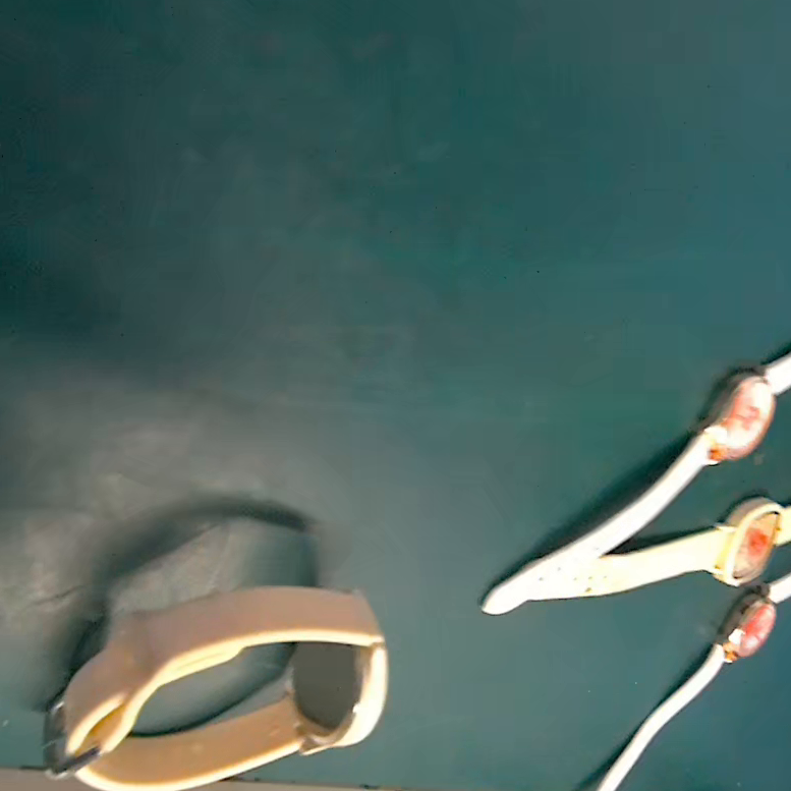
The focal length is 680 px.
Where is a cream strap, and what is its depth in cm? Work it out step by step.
Pixel: (171, 643)
Edge pixels: (63, 723), (385, 648)
Size in the image = √((385 - 63)² + (723 - 648)²) = 331 px
Real size ≈ 6.7 cm
Distance from the camera = focal length × real size / size in the image = 680 × 6.7 / 331 = 13.8 cm
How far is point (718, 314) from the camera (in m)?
0.226
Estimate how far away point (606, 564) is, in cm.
23.5
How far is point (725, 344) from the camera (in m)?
0.234
